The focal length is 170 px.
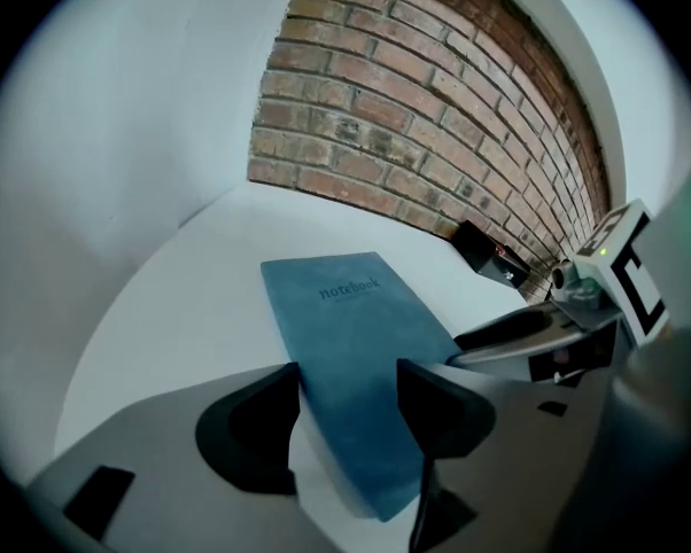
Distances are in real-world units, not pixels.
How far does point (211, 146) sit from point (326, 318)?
0.961 ft

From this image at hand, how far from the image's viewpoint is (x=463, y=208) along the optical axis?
1.299 feet

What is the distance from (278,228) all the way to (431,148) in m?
0.356

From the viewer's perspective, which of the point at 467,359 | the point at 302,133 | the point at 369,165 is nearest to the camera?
the point at 467,359

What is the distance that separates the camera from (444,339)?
0.131 meters

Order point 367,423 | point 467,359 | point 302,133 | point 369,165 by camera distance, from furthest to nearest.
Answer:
point 369,165 > point 302,133 > point 467,359 > point 367,423

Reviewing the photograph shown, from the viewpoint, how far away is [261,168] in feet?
1.016

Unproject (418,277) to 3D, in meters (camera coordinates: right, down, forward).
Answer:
(0.109, 0.001, 0.248)

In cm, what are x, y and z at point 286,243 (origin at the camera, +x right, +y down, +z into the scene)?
(-7.2, -4.0, 20.4)

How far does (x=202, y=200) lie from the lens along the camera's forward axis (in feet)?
0.678

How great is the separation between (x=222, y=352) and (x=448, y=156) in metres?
0.498

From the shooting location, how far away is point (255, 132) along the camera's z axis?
0.857 ft

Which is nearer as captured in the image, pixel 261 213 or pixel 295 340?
pixel 295 340

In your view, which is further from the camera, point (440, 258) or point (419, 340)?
point (440, 258)

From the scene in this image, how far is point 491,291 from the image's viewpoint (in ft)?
1.049

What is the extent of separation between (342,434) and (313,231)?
234mm

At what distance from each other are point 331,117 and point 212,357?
1.302 ft

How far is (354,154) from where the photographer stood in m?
0.311

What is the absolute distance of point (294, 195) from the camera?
328 millimetres

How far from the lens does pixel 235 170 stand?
0.269 m

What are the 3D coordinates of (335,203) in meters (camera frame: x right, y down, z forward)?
(-0.021, -0.160, 0.363)

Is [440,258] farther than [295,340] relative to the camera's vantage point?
Yes

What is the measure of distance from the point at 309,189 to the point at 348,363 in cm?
35.9
